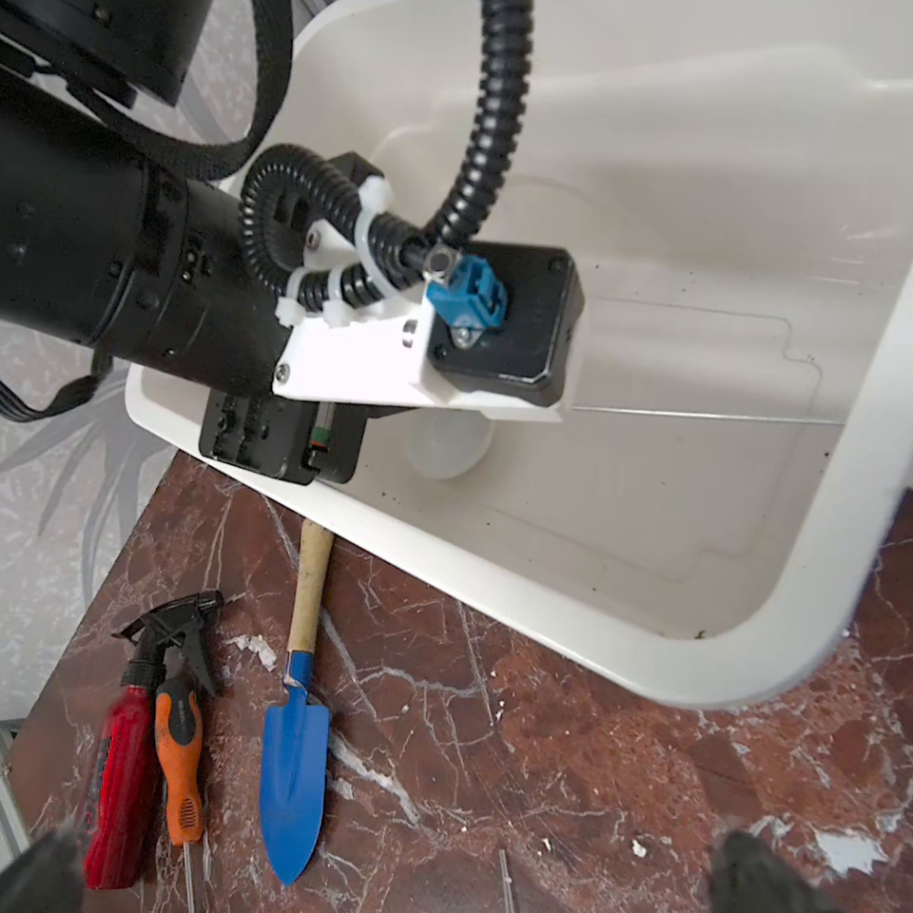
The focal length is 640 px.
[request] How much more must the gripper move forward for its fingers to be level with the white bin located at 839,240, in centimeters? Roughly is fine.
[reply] 25
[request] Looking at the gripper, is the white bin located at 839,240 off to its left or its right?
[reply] right
